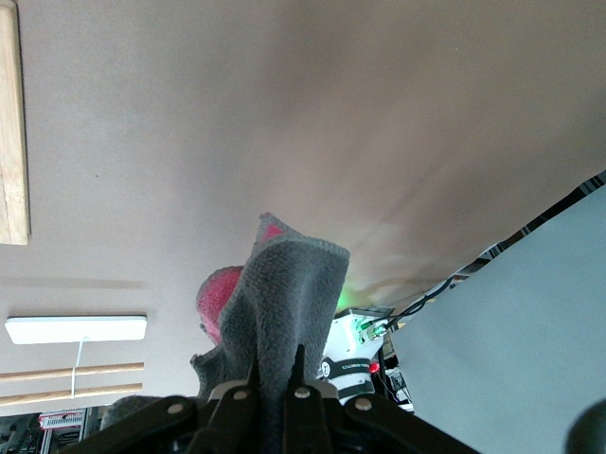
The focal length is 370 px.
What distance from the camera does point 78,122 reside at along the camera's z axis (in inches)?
14.96

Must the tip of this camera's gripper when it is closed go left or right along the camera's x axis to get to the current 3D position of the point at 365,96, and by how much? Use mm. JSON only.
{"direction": "right", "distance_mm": 81}

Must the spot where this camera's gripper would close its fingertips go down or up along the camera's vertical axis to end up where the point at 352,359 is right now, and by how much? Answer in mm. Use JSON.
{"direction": "down", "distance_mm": 278}

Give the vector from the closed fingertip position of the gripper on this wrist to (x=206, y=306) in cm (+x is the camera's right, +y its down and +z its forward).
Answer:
(-3.5, -2.3, 0.7)

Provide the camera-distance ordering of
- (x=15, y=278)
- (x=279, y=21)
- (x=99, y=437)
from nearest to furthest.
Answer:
(x=99, y=437) → (x=279, y=21) → (x=15, y=278)

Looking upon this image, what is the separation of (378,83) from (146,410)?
40.1cm

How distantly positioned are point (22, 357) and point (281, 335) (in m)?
0.981

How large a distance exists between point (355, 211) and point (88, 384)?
936mm

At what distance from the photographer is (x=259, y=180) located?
1.654 feet

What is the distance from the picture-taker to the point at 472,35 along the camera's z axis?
1.276 feet

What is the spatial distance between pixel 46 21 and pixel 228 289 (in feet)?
0.992

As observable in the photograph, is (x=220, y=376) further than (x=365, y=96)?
No

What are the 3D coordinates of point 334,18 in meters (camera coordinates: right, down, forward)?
(0.028, -0.201, 0.348)

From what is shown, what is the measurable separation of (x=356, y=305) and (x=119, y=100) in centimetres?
74.8

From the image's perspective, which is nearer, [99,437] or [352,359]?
[99,437]

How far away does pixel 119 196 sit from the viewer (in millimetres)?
476

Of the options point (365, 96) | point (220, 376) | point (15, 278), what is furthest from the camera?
point (15, 278)

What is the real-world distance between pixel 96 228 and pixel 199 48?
31.1cm

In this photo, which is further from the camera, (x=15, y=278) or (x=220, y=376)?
(x=15, y=278)

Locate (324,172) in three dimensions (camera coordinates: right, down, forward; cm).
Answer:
(2.7, -7.9, 51.9)

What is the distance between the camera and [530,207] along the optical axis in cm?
71.4

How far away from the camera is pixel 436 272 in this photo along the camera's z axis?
884mm

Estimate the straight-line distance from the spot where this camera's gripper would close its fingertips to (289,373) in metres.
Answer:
0.037

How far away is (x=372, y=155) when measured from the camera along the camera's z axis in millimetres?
510

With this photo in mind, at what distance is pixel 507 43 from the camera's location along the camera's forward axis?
15.91 inches

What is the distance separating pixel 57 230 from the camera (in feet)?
1.661

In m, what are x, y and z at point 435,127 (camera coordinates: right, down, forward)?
(0.174, -0.136, 0.489)
